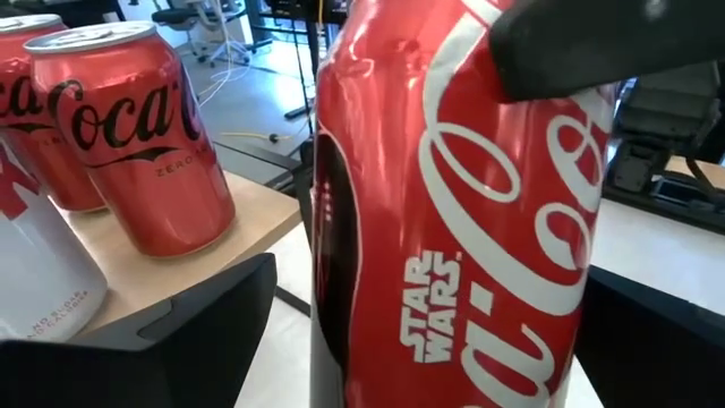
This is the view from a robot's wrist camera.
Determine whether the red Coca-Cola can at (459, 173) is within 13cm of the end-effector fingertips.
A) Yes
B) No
A
